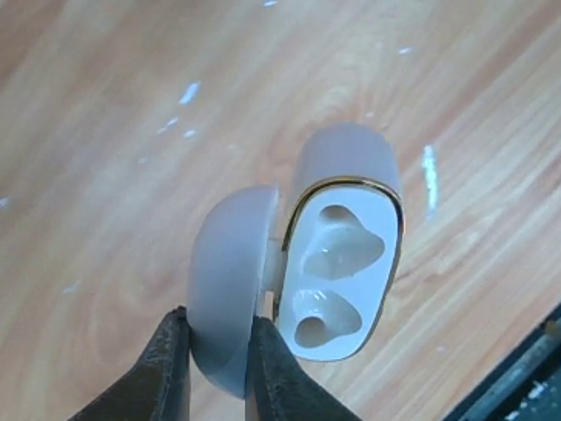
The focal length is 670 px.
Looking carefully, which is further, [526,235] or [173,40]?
[526,235]

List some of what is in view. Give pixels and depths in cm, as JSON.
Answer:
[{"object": "open white charging case", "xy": [339, 267], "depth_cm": 13.7}]

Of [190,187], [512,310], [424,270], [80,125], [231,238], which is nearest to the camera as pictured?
[231,238]

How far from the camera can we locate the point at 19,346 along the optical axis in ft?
0.759

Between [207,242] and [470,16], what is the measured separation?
167 millimetres

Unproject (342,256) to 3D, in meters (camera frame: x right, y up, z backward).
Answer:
(0.012, -0.009, -0.135)

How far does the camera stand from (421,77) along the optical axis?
0.821ft

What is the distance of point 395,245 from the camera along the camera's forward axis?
13.2 centimetres

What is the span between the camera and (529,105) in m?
0.274

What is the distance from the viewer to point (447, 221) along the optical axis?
283 mm

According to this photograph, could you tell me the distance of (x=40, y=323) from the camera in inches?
9.09

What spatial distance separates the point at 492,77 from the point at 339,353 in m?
0.153

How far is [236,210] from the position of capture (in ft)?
0.405

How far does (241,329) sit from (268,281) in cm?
1.4

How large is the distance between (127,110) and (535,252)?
19.7 centimetres

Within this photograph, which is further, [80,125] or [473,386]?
[473,386]

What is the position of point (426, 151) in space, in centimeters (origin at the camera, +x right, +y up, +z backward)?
(5.6, 2.2, -26.5)

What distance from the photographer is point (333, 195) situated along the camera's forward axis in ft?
0.409
